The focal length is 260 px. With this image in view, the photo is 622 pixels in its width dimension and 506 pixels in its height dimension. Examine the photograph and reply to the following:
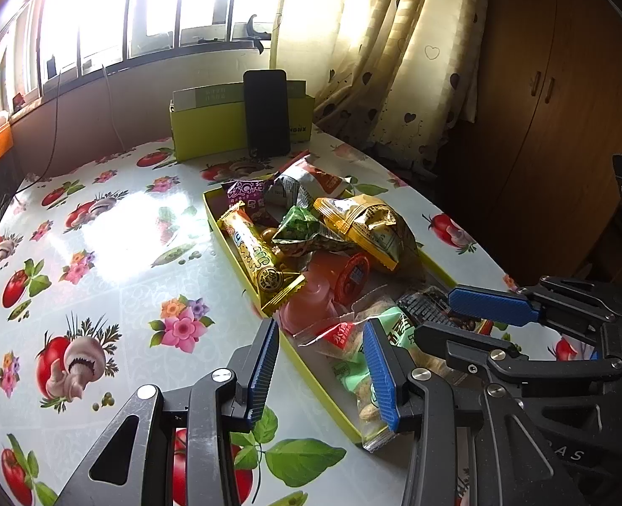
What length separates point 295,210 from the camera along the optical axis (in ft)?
0.676

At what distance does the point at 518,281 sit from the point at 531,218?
245 millimetres

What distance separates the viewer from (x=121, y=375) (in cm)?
14.8

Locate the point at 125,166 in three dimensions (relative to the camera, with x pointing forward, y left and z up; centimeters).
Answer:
(39.0, 36.3, 17.1)

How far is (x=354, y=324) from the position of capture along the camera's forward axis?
0.512ft

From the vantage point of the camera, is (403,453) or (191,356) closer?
(403,453)

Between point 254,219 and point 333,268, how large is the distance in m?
0.106

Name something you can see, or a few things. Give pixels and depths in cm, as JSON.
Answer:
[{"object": "worktop", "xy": [110, 247], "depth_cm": 24.1}, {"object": "long yellow bar wrapper", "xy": [255, 255], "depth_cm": 18.9}]

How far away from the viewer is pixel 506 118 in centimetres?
61.3

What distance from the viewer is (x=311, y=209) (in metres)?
0.261

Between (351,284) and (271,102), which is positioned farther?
(271,102)

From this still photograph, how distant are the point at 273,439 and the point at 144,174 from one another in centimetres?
43.5

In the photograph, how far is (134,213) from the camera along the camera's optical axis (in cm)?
28.9

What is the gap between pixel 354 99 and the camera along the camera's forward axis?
63.5 centimetres

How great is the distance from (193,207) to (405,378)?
313mm

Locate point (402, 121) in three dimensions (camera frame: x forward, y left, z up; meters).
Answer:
(0.779, -0.315, 0.460)

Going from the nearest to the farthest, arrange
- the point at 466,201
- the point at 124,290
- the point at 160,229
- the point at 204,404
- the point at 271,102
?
the point at 204,404 < the point at 124,290 < the point at 160,229 < the point at 271,102 < the point at 466,201

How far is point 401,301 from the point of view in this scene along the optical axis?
0.188 metres
